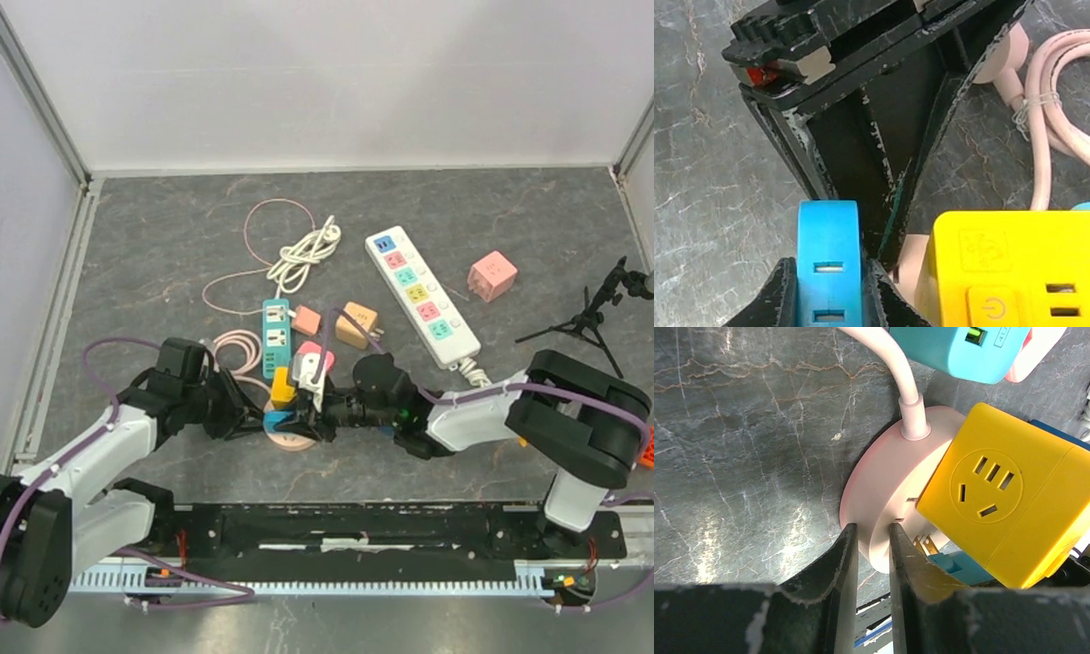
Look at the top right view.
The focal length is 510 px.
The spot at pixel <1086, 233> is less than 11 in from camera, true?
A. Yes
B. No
A. Yes
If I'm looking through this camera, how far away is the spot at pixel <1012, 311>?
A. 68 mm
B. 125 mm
B. 125 mm
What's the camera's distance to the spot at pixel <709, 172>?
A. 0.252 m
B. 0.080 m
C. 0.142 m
A. 0.252 m
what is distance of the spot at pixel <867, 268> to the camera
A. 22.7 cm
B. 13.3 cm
B. 13.3 cm
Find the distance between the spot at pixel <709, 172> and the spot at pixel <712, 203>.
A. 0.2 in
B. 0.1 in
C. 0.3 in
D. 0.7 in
D. 0.7 in
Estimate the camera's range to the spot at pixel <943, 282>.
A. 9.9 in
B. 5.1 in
B. 5.1 in
